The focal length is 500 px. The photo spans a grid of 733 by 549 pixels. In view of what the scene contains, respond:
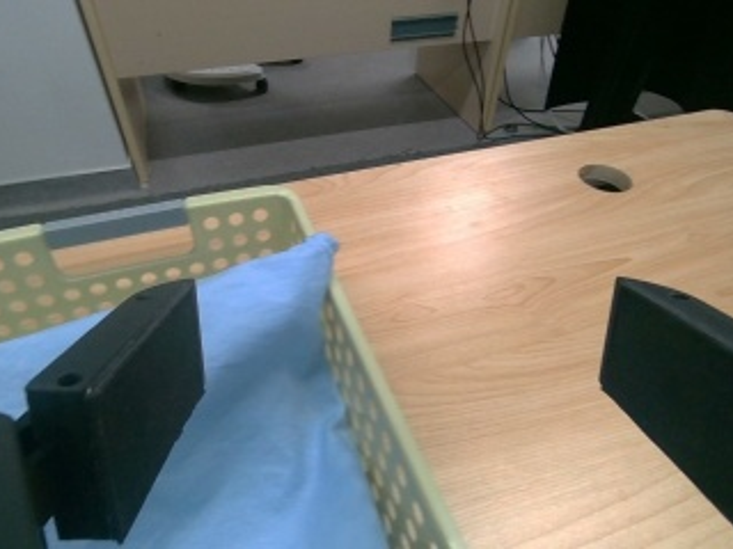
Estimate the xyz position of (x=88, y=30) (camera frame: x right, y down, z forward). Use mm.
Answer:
(-686, -601, 1190)

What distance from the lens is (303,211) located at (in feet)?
0.948

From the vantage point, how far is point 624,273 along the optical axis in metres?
0.386

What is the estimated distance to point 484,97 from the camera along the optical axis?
1729 millimetres

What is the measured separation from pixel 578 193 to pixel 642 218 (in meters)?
0.058

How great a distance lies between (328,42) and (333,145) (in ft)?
1.159

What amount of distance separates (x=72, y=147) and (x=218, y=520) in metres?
1.450

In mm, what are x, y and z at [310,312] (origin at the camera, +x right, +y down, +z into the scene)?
(-26, 17, 229)

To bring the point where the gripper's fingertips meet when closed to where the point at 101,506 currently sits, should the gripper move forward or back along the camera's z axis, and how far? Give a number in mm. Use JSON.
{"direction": "back", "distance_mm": 51}

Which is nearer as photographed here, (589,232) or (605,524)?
(605,524)

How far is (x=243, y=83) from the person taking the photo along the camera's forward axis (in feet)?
6.672

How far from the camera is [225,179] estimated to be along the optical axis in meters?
1.530

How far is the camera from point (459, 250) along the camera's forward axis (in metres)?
0.397

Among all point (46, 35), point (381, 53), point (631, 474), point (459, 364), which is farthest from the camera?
point (381, 53)

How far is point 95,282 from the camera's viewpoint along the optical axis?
0.966 feet

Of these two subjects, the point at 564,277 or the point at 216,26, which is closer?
the point at 564,277

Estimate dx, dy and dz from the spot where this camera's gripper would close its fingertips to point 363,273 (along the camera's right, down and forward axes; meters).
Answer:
(-0.008, -0.008, 0.259)

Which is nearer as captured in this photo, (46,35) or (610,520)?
(610,520)

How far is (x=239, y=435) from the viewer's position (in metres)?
0.217

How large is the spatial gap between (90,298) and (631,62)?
1.608 meters

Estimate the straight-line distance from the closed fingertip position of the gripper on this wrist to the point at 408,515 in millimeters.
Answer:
116

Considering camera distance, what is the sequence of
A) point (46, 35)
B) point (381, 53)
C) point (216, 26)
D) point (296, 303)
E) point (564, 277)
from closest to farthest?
point (296, 303), point (564, 277), point (46, 35), point (216, 26), point (381, 53)

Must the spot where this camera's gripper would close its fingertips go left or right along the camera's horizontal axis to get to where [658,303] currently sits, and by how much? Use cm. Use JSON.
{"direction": "right", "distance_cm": 4.4}

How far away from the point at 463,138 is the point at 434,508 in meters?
1.746

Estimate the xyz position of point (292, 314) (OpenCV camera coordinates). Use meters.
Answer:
(-0.033, 0.018, 0.221)

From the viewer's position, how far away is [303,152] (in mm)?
1669

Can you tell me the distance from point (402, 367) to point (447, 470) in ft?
0.227
